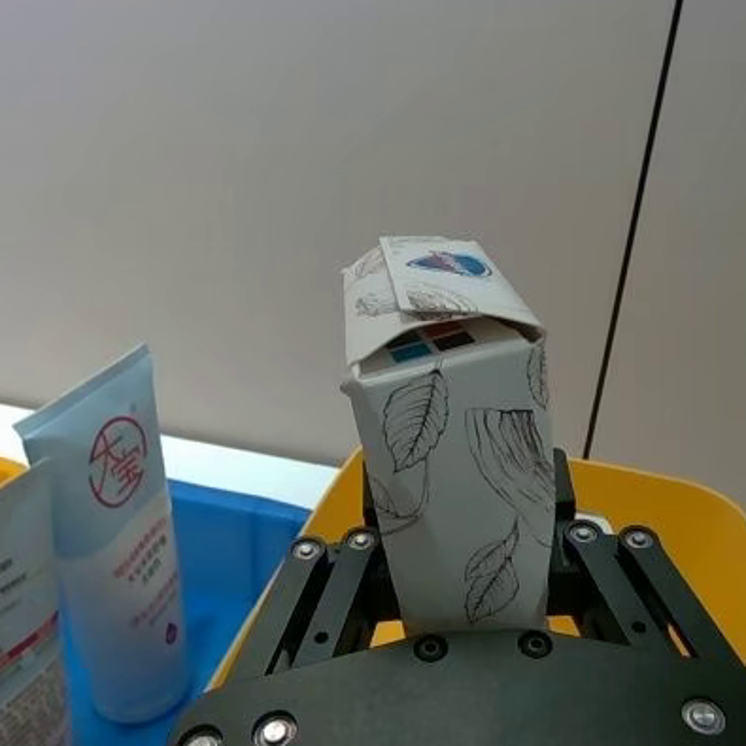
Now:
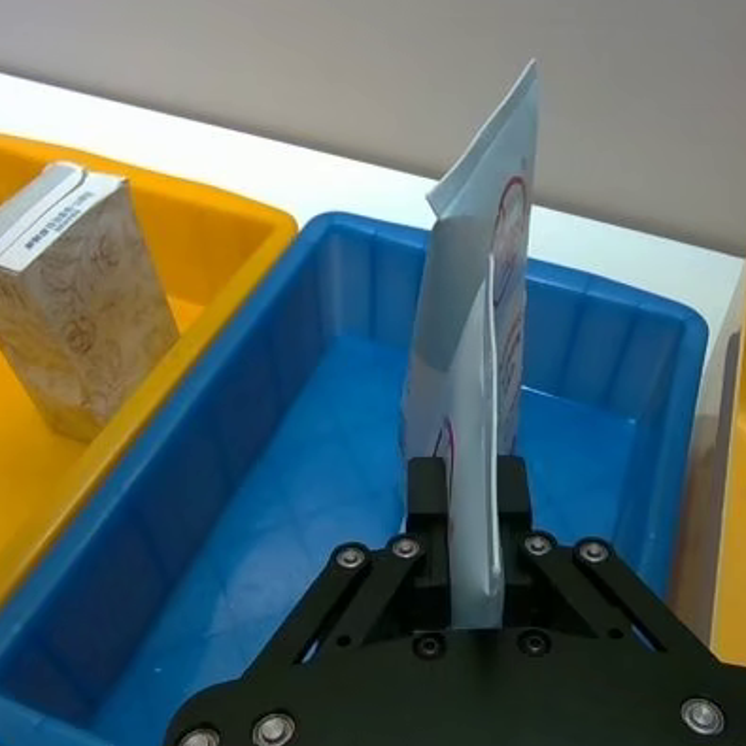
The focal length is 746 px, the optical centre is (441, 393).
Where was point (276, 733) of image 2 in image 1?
on the gripper
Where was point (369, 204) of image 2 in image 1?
hidden
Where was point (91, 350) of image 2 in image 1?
out of view
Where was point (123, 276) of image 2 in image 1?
out of view
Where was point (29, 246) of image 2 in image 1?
out of view
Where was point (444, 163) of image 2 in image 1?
[205, 428]
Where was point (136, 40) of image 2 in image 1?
out of view
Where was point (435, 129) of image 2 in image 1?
[194, 402]
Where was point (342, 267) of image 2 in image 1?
hidden
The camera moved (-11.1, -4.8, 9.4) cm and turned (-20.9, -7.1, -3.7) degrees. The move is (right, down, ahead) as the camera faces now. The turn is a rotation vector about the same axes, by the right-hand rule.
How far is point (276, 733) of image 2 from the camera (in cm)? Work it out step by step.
Match in image 1: it moves with the camera, so can't triangulate
Estimated depth ≈ 10.5 cm
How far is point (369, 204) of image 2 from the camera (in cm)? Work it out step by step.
Match in image 1: hidden, so can't triangulate
Estimated depth ≈ 46.3 cm
